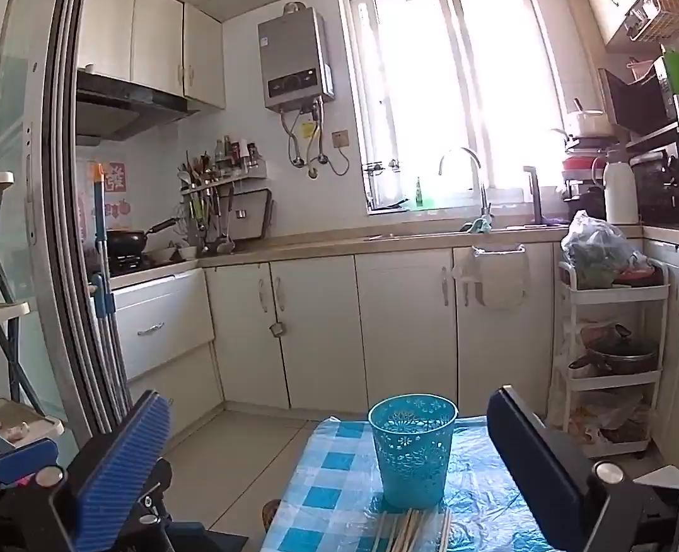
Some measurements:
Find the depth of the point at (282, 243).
2.05 m.
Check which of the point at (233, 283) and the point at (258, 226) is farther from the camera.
The point at (258, 226).
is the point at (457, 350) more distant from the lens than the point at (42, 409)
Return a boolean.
True
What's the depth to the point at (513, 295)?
1.18 m.
